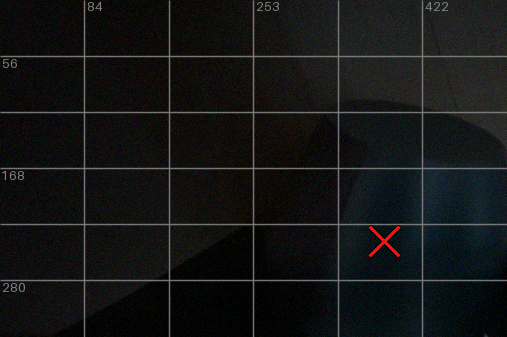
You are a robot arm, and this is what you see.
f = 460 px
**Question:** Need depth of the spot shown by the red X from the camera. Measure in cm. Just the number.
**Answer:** 7

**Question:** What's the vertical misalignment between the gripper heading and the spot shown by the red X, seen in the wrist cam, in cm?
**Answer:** up 2

